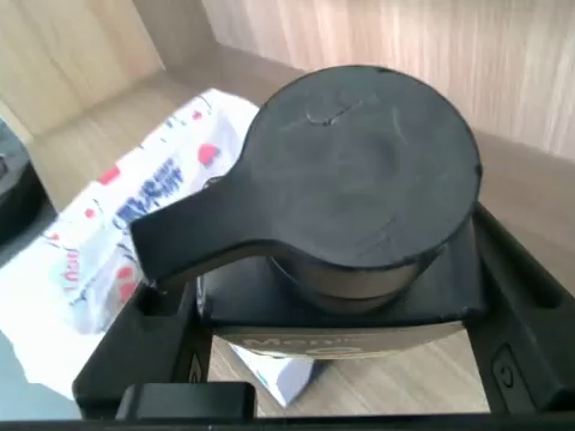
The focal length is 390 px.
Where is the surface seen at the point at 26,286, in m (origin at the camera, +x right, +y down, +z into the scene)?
(-0.239, 0.066, 0.364)

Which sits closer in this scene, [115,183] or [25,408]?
[115,183]

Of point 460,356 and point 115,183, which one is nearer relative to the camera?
point 460,356

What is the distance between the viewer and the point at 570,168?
42.3 centimetres

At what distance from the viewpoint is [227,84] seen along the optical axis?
77.7cm

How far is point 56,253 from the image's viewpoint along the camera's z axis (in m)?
0.379

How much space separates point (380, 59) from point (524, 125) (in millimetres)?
216

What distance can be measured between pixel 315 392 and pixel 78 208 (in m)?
0.295

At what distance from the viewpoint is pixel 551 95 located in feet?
1.300

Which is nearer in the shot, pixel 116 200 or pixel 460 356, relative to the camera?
pixel 460 356

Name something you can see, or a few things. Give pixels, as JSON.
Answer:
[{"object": "round black lid", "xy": [356, 168]}]

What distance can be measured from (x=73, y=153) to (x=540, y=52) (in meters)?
0.734

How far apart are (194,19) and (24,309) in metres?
0.714

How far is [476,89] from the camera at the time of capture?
0.462m

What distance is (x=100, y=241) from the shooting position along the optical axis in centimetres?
43.7

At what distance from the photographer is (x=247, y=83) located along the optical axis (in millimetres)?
764

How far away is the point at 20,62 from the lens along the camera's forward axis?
74.0cm

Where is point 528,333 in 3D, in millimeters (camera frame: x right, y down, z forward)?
(45, 22, 72)
